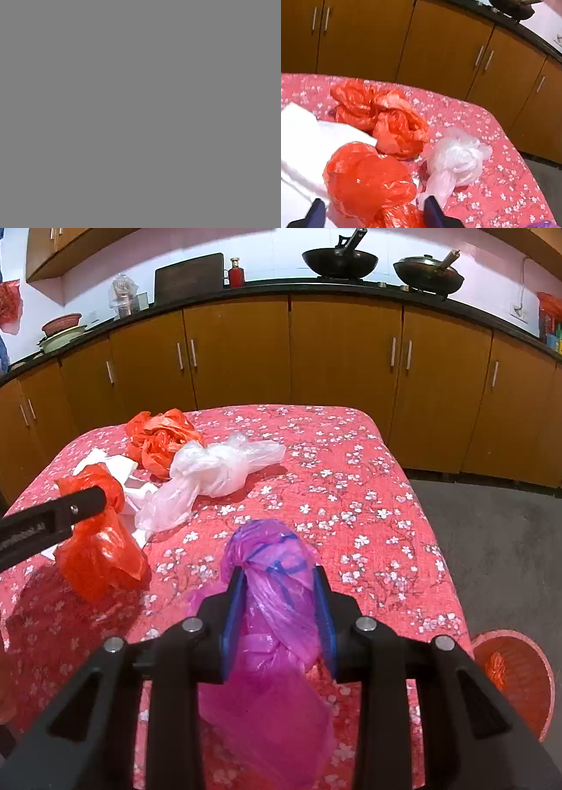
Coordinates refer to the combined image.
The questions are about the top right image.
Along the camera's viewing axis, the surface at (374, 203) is 0.100 m out.
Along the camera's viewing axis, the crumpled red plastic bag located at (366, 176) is 0.109 m out.
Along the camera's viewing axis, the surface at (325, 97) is 0.278 m out.
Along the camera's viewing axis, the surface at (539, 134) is 1.233 m out.
